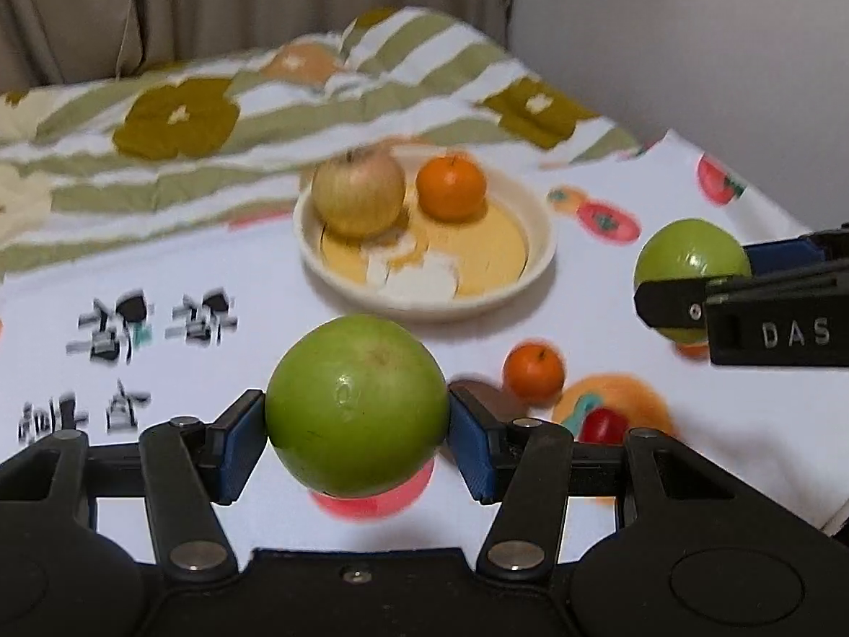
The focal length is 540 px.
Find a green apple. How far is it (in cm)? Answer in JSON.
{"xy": [356, 415], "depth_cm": 12.4}
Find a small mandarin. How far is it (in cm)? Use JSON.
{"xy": [533, 371], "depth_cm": 30.0}
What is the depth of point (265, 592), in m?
0.056
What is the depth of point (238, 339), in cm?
36.1
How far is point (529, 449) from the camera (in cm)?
9.7
